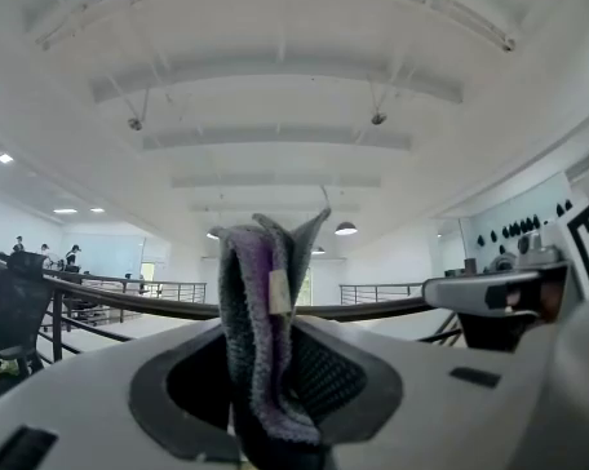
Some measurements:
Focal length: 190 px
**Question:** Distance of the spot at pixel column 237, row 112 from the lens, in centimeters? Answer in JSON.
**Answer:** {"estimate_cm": 278.4}

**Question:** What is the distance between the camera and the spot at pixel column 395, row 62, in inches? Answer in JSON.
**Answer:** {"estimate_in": 74.9}

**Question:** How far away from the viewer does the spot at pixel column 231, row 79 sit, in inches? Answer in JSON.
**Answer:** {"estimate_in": 78.1}

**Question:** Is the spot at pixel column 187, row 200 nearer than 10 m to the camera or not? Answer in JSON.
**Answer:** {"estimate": true}

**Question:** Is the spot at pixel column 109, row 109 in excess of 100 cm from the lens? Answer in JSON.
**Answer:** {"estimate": true}

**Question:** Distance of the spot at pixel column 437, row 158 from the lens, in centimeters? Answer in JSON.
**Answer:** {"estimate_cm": 362.1}

